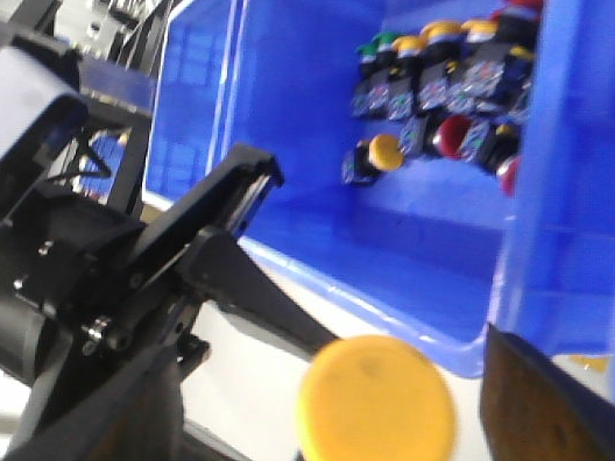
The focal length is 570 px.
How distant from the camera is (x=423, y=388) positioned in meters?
0.138

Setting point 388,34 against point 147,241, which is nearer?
point 147,241

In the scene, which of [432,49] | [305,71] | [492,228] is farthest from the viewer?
[305,71]

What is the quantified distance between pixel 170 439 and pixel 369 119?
0.542 metres

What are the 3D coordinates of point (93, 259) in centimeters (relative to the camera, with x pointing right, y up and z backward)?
(-6.5, -0.9, -17.7)

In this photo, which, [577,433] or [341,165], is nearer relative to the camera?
[577,433]

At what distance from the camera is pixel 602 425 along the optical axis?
7.8 centimetres

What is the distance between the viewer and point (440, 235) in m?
0.495

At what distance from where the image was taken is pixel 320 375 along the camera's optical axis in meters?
0.138

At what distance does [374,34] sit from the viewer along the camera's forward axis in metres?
0.637

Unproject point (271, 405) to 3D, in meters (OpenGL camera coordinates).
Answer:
(-0.041, -0.204, -0.675)

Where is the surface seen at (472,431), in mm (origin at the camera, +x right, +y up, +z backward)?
(117, -142, -407)

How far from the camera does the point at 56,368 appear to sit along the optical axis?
6.93 inches

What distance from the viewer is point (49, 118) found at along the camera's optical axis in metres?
0.167

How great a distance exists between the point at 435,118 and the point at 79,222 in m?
0.375

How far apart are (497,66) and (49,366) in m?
0.340

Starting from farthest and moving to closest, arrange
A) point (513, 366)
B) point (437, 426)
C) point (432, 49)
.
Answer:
point (432, 49) > point (437, 426) > point (513, 366)

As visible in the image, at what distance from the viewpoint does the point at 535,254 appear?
0.730 ft

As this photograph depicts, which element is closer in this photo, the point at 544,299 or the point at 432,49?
the point at 544,299

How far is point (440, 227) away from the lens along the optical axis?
0.497m

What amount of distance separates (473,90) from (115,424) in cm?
38.6

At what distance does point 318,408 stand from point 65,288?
8.7 centimetres

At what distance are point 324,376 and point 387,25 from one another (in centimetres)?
56.1
